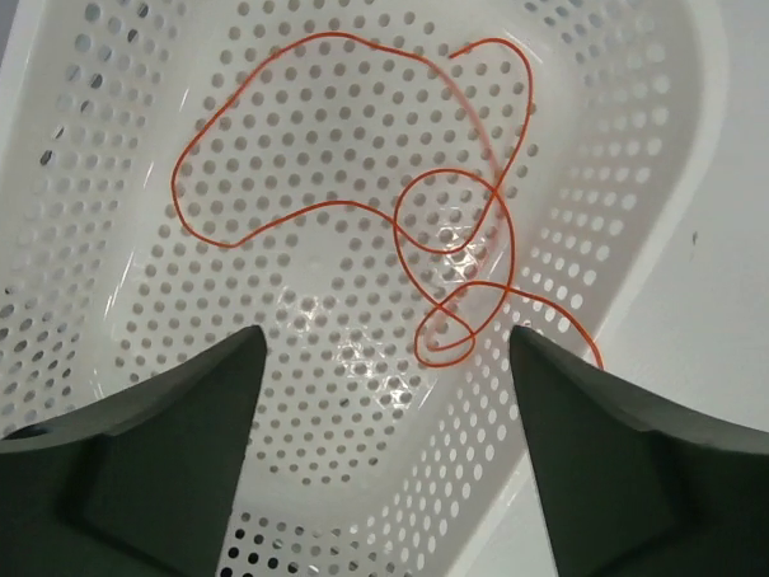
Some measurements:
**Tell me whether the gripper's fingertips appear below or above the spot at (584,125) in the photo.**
below

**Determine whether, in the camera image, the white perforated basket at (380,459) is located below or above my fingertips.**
below

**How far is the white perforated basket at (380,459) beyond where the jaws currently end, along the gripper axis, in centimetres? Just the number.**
3.0

